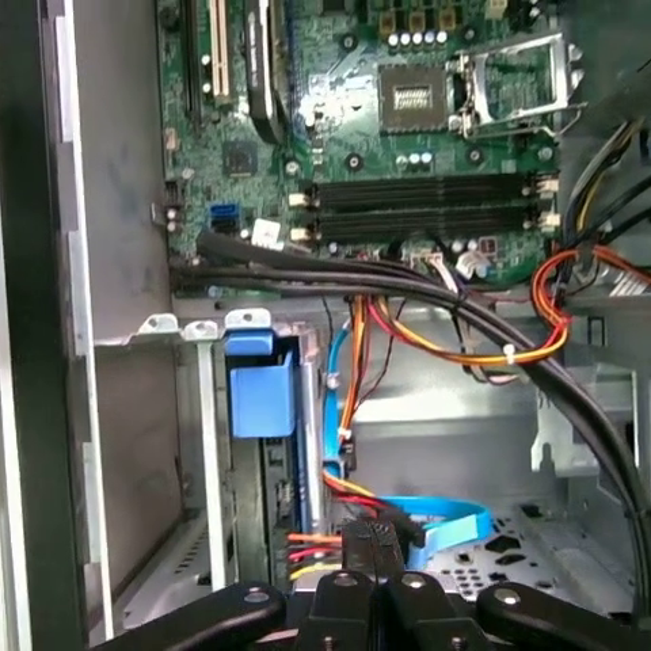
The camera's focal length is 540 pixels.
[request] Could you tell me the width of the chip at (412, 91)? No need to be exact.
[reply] around 41 millimetres
